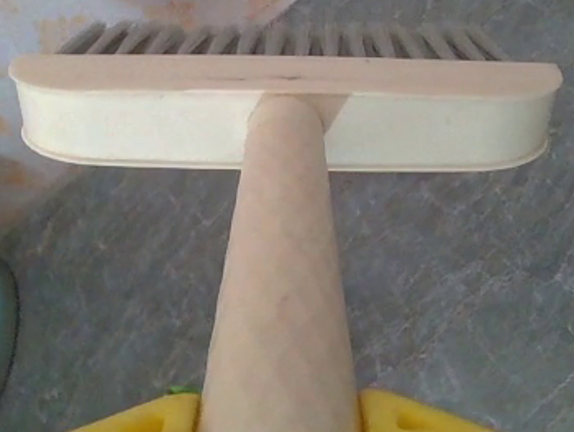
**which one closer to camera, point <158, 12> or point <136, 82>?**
point <136, 82>

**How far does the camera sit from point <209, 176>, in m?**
0.528

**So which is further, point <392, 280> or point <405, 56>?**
point <392, 280>

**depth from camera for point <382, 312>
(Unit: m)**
0.385

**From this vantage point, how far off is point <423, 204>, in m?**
0.387

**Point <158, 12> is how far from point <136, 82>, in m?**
0.417

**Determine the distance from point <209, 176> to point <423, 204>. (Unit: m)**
0.205

